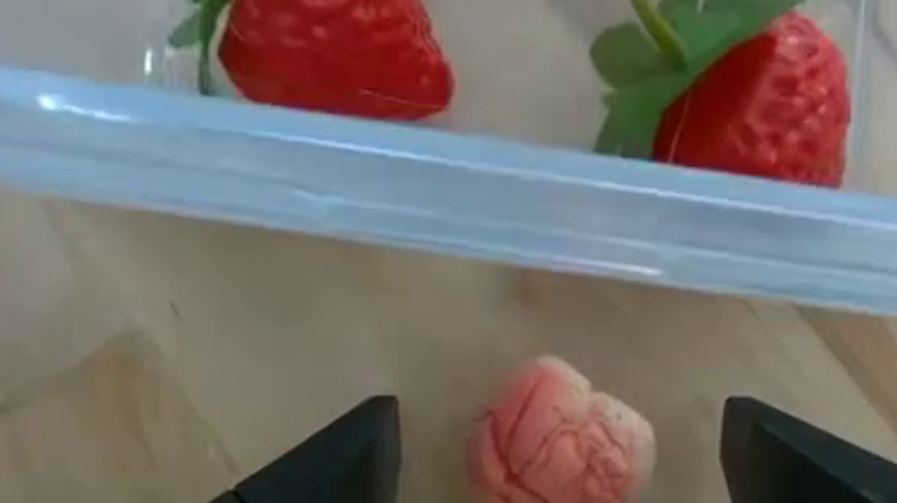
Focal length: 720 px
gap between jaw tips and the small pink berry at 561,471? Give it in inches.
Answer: Around 0.7 in, I'd say.
